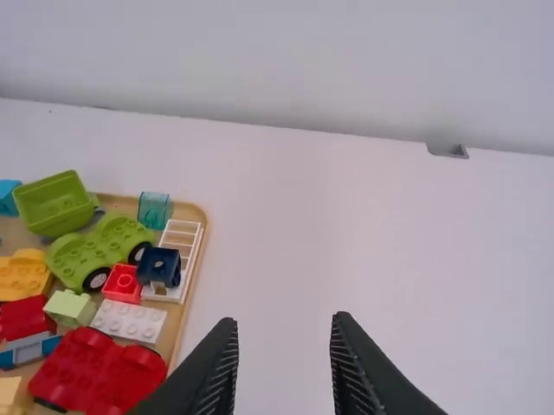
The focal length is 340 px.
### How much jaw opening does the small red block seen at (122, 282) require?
3.3 cm

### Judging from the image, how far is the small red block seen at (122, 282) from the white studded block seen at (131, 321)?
3.8 cm

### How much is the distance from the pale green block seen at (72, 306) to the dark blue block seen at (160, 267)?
8.2 cm

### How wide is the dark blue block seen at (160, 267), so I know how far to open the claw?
3.8 cm

